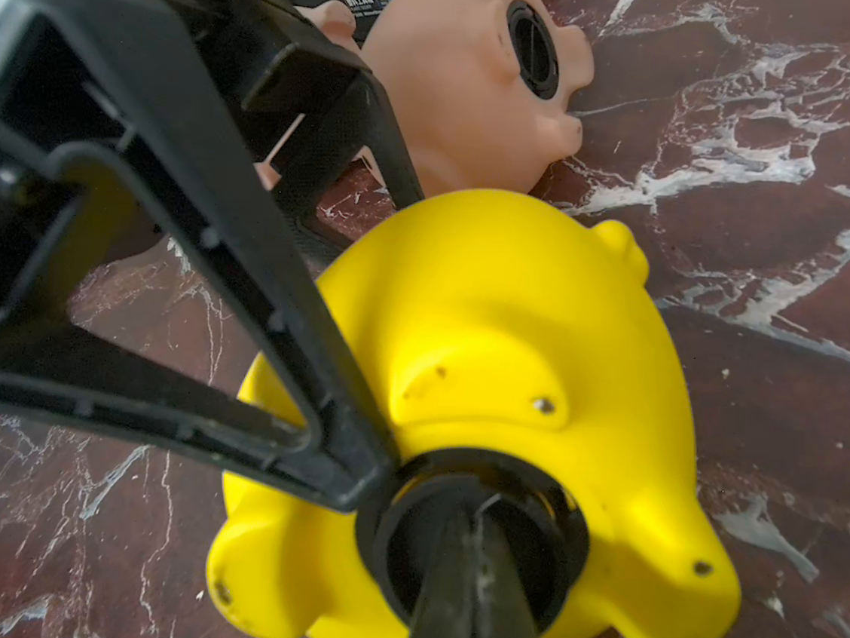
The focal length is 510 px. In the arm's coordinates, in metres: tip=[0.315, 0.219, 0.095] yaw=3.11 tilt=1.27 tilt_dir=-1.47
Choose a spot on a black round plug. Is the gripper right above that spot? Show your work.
Black round plug: pixel (406, 524)
Going straight down, the gripper lands at: (470, 540)
Offset right in the image ≈ -0.008 m
Offset up in the image ≈ 0.001 m
Image right, in the arm's axes = (cos(yaw), sin(yaw)) = (cos(3.11), sin(3.11)) = (-1.000, 0.032)
Image up, in the arm's axes = (-sin(yaw), cos(yaw)) = (-0.032, -1.000)
Move = offset right · image right + offset up · image up = -0.008 · (-1.000, 0.032) + 0.001 · (-0.032, -1.000) = (0.008, -0.001) m
Target = tip + move = (0.315, 0.219) + (0.008, -0.001) = (0.323, 0.218) m
Length of the move = √(0.008² + (-0.001)²) = 0.008 m
Lined up (within 0.02 m)? 0.008 < 0.02, so yes
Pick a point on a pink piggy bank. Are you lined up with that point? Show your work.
Pink piggy bank: pixel (460, 86)
Going straight down, the gripper lands at: (470, 540)
Offset right in the image ≈ -0.004 m
Offset up in the image ≈ 0.157 m
Image right, in the arm's axes = (cos(yaw), sin(yaw)) = (cos(3.11), sin(3.11)) = (-1.000, 0.032)
Image up, in the arm's axes = (-sin(yaw), cos(yaw)) = (-0.032, -1.000)
Move = offset right · image right + offset up · image up = -0.004 · (-1.000, 0.032) + 0.157 · (-0.032, -1.000) = (-0.001, -0.157) m
Target = tip + move = (0.315, 0.219) + (-0.001, -0.157) = (0.314, 0.062) m
Length of the move = √((-0.001)² + (-0.157)²) = 0.157 m
Lined up (within 0.02 m)? 0.157 ≥ 0.02, so no
